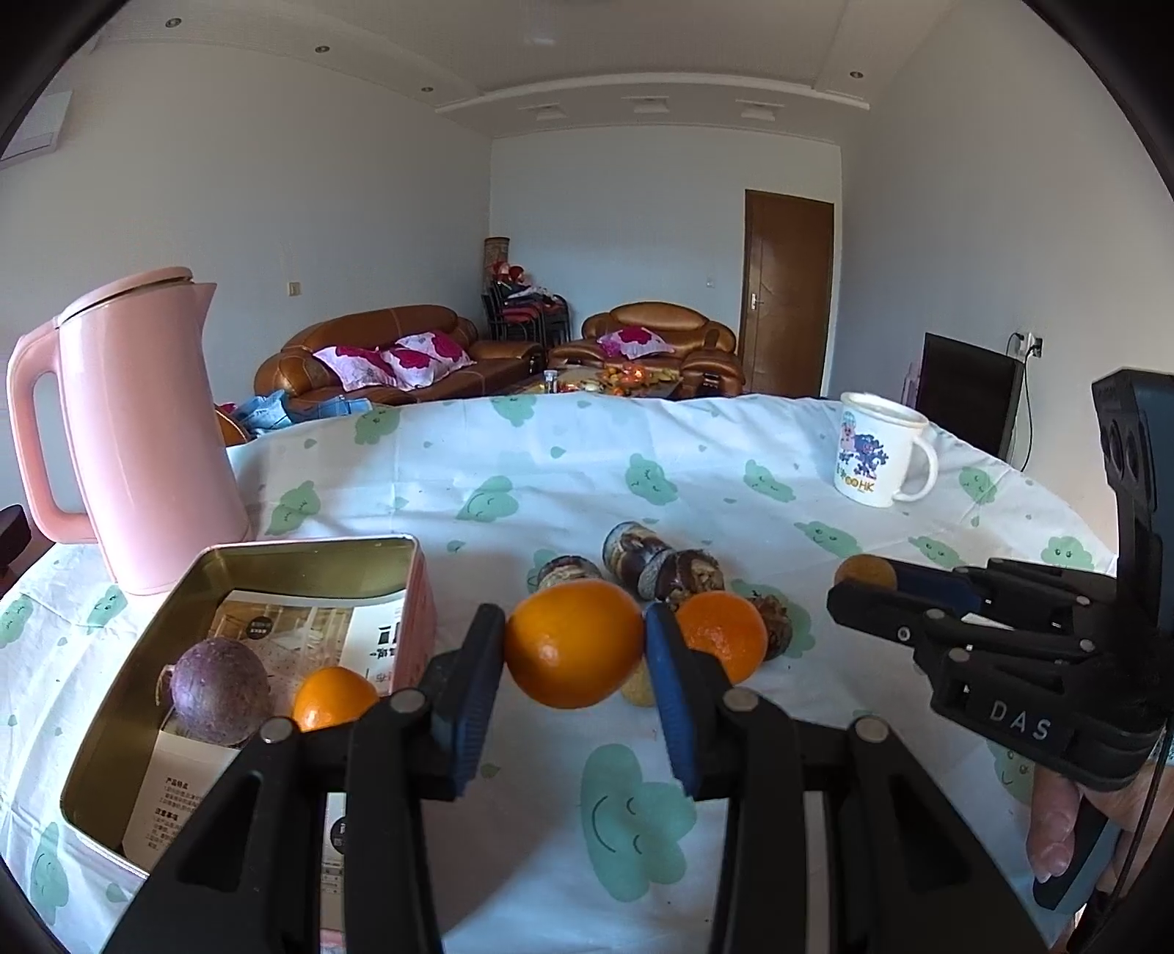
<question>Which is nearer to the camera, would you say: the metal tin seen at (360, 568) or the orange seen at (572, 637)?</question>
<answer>The orange.</answer>
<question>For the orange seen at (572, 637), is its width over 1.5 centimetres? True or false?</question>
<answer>True.</answer>
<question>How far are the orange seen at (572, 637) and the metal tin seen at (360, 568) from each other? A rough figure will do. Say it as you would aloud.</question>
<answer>Eighteen centimetres.</answer>
